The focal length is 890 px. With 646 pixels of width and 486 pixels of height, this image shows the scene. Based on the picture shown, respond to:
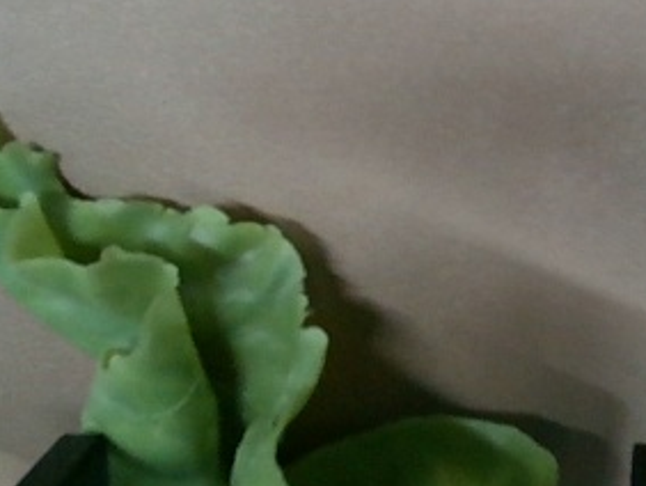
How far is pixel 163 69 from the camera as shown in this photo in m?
0.143

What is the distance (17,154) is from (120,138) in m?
0.016

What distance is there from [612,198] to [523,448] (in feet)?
0.141

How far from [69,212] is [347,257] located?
0.148ft

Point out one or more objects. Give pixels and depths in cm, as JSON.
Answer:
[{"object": "lettuce", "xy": [223, 473], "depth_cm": 15.3}]

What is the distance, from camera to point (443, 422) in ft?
0.488

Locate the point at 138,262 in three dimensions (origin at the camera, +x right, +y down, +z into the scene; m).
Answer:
(-0.028, 0.003, 0.144)

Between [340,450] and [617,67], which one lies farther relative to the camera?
[340,450]

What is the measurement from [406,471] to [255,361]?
0.102 ft

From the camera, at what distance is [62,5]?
142 millimetres

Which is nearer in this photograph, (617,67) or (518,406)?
(617,67)

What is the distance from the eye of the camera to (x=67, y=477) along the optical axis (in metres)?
0.148

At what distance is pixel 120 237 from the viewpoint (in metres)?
0.148

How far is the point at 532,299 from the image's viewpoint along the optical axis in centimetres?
14.5

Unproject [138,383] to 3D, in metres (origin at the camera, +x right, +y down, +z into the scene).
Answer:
(-0.028, 0.021, 0.145)

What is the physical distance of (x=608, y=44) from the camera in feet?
0.427

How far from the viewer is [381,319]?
0.495 ft
